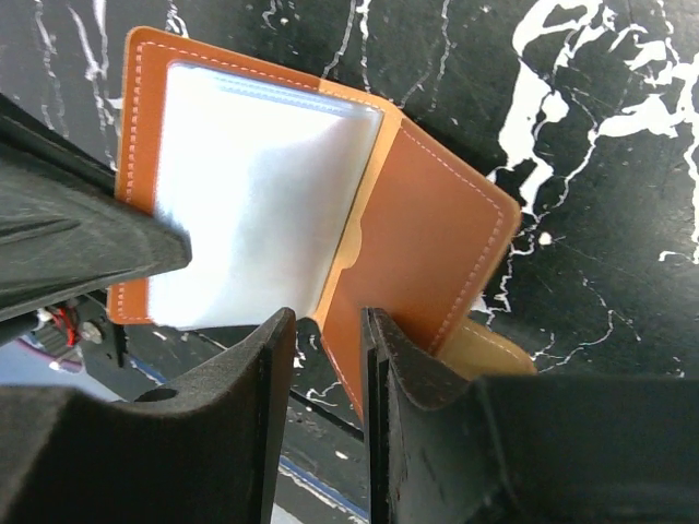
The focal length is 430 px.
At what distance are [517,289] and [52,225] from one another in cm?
15.8

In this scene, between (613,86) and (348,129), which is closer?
(613,86)

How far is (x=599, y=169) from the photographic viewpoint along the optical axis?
132 millimetres

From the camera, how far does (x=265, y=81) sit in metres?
0.130

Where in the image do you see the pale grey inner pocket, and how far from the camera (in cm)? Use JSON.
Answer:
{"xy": [257, 207], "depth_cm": 14.6}

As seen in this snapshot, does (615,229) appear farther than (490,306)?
No

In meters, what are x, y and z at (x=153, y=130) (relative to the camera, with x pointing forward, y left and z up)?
(0.127, 0.059, 0.041)

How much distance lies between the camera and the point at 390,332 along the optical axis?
0.374 feet

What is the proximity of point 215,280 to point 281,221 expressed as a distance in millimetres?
31

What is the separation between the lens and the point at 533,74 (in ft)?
0.424

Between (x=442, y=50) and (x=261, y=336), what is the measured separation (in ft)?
0.348

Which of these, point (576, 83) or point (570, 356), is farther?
point (570, 356)

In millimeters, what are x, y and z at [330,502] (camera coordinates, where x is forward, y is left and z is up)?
(286, 13, -158)

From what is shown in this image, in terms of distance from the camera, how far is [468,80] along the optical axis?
0.139 meters

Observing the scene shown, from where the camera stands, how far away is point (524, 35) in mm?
126

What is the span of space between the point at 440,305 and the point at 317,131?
0.069m

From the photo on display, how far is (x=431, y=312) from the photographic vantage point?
135 mm

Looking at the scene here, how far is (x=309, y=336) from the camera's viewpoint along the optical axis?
0.226m
